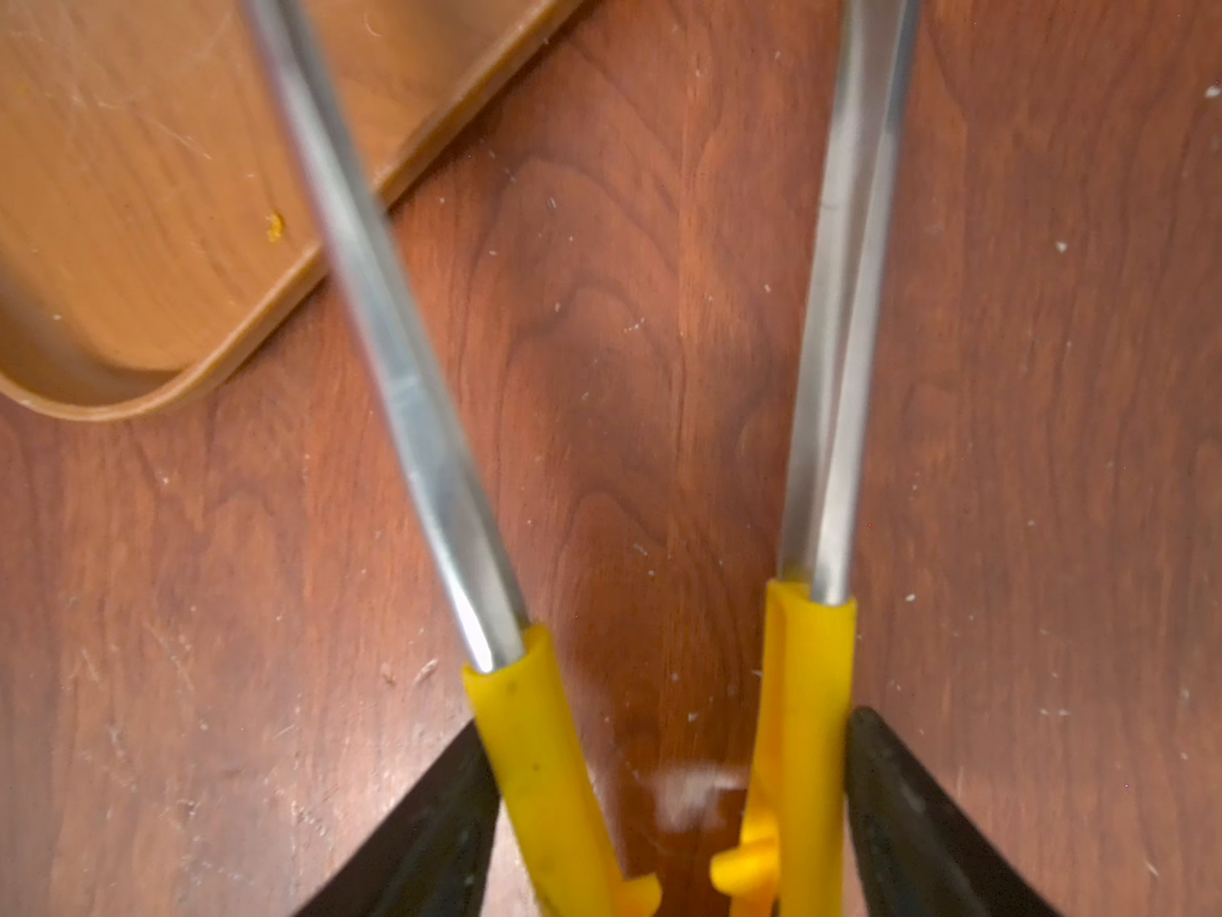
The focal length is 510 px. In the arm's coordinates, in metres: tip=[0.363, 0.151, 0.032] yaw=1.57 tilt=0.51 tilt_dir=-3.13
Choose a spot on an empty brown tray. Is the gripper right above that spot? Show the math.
Empty brown tray: pixel (127, 238)
Spot straight below the gripper: (681, 699)
Gap right in the picture: about -0.128 m
Gap up in the picture: about 0.095 m
Picture right, in the arm's axes = (cos(yaw), sin(yaw)) = (cos(1.57), sin(1.57)) = (0.001, 1.000)
Picture up, in the arm's axes = (-sin(yaw), cos(yaw)) = (-1.000, 0.001)
Move = gap right * picture right + gap up * picture up = -0.128 * (0.001, 1.000) + 0.095 * (-1.000, 0.001) = (-0.095, -0.128) m
New position = tip + move = (0.363, 0.151) + (-0.095, -0.128) = (0.268, 0.023) m
Length of the move = sqrt((-0.095)^2 + (-0.128)^2) = 0.159 m
Lined up (within 0.02 m)? 0.159 >= 0.02, so no
